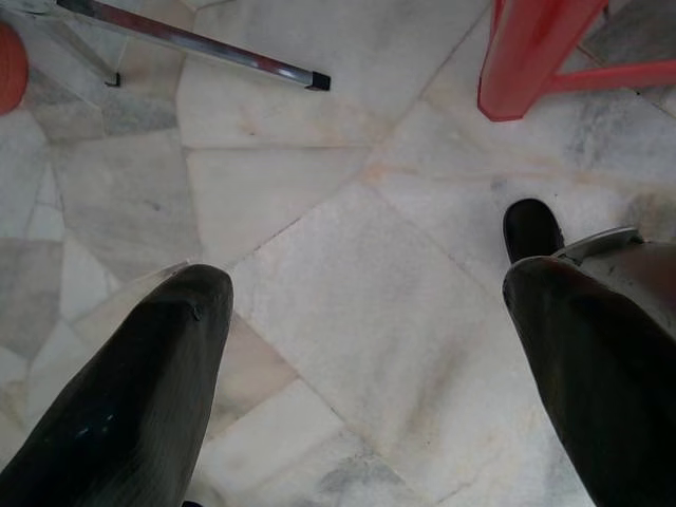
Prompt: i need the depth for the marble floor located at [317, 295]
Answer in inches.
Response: 26.8in.

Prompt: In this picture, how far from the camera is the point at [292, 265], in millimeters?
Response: 687mm.

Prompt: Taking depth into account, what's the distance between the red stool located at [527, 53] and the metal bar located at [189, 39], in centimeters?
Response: 37.1cm.

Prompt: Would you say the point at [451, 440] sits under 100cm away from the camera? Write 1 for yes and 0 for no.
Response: 1

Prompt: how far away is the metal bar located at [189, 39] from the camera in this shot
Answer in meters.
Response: 0.496m.

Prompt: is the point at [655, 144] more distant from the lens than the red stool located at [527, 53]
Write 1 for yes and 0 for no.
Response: 1

